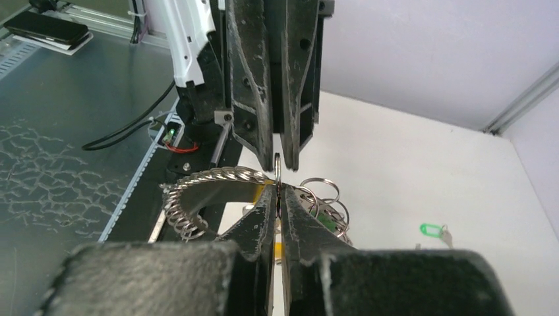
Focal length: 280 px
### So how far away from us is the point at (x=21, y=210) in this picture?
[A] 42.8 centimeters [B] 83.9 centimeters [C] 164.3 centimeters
A

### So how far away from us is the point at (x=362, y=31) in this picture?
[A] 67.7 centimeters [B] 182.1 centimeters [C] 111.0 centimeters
A

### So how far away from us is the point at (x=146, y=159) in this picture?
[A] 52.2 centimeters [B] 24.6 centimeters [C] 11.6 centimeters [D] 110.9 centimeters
A

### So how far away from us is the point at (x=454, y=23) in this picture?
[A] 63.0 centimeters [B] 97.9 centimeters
A

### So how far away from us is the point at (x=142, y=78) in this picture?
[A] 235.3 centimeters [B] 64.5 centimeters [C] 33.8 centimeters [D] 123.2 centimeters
B

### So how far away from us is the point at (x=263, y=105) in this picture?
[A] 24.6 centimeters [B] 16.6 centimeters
B

